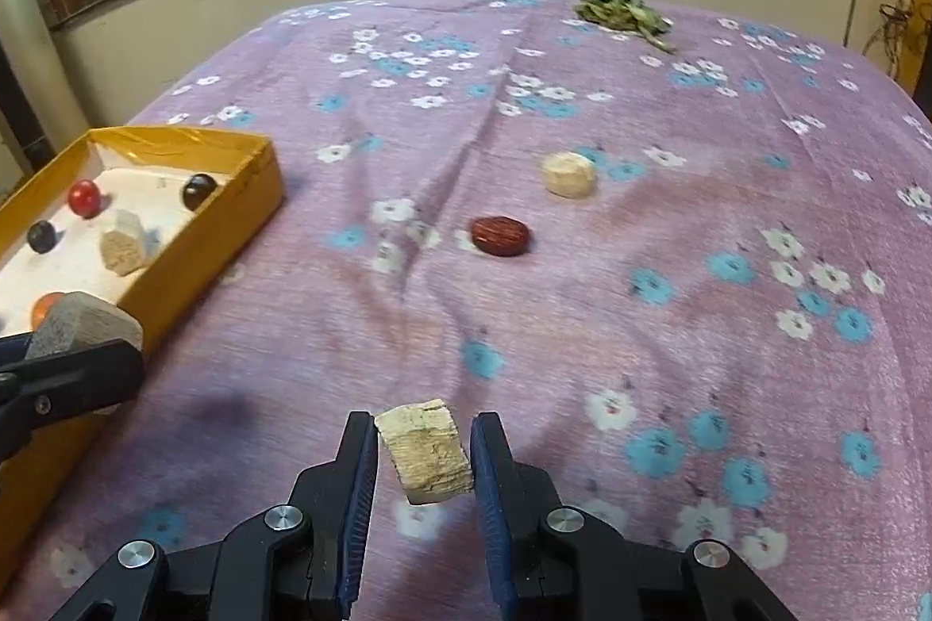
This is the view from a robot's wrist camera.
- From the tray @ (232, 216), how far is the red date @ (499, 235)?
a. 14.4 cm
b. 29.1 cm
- a
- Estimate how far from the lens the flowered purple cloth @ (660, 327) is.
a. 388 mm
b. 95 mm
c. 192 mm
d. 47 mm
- c
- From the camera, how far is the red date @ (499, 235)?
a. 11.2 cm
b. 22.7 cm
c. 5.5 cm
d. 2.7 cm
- b
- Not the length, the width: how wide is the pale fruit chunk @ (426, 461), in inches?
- 0.6 in
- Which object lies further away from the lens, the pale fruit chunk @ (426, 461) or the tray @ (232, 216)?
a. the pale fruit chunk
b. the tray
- b
